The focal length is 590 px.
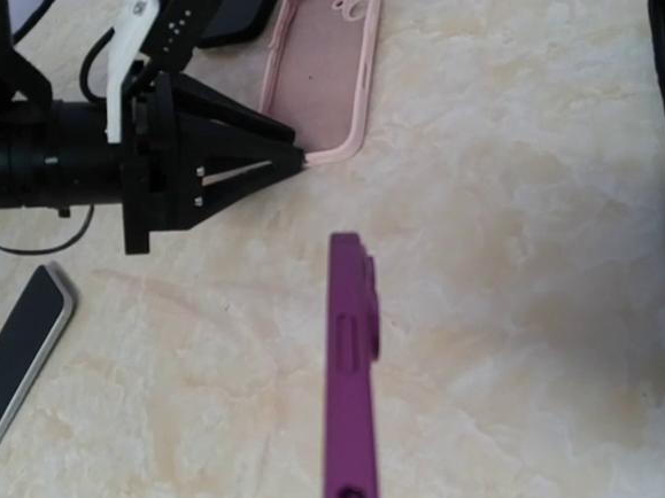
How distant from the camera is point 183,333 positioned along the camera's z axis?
1.141 feet

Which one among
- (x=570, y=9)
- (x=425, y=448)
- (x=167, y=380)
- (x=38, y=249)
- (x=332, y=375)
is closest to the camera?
(x=332, y=375)

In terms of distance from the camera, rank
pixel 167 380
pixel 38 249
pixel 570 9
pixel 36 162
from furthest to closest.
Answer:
pixel 38 249 → pixel 167 380 → pixel 570 9 → pixel 36 162

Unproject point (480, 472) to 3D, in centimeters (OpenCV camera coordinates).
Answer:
(6.2, 9.3, 23.1)

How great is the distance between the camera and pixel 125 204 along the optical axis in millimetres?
275

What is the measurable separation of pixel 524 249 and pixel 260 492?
17.5cm

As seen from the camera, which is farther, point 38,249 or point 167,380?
point 38,249

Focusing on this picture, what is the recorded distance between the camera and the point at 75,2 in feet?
2.187

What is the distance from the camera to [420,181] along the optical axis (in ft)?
0.992

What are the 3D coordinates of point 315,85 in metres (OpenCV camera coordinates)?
(-0.011, -0.105, 0.368)

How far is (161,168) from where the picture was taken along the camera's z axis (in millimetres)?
282

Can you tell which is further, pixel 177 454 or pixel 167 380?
pixel 167 380

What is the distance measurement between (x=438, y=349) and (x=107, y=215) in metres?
0.292

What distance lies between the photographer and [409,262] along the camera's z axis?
0.288m

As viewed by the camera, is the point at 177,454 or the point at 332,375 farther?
the point at 177,454

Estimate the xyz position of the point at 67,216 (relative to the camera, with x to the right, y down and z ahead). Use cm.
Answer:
(-14.8, -1.8, 31.0)

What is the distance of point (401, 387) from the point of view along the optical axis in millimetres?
264

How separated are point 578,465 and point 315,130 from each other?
0.237 meters

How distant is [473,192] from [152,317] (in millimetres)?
216

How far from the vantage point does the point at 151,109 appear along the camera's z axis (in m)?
0.287

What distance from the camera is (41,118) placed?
27.5 cm

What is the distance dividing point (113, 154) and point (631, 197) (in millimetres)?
248

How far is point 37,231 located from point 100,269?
0.395ft
